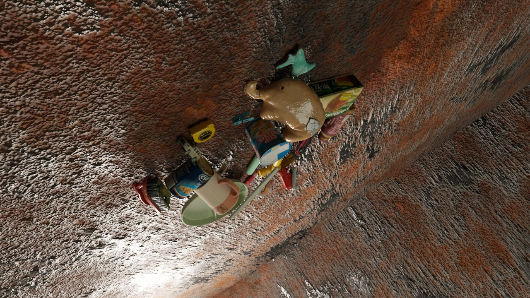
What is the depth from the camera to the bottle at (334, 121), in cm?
127.4
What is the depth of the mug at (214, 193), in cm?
104.8
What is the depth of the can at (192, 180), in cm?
100.2
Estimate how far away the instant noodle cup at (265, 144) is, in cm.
102.8
